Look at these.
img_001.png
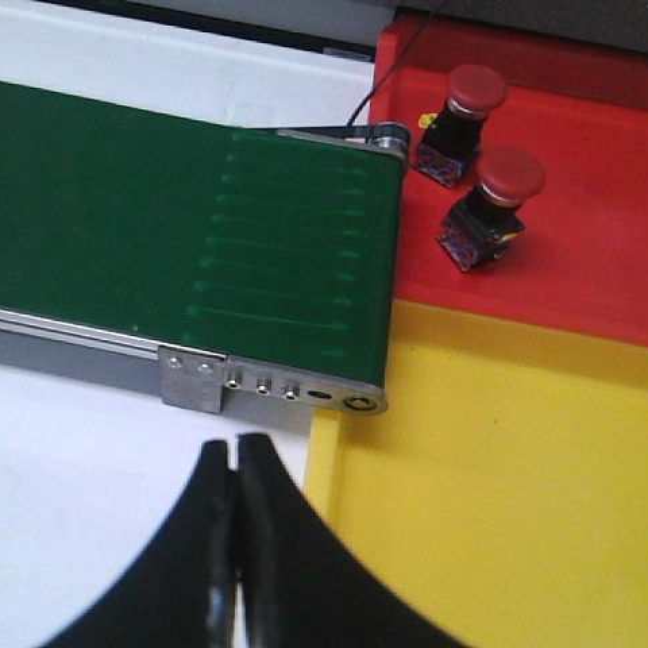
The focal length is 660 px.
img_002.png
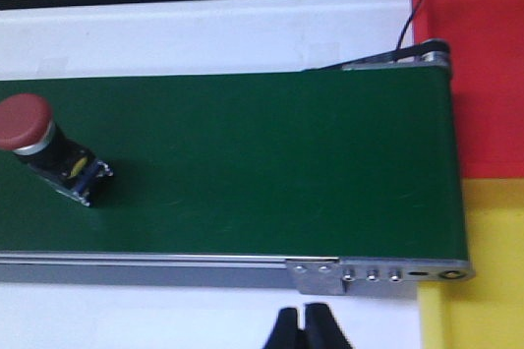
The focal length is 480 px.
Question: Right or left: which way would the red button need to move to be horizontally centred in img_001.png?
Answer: Left

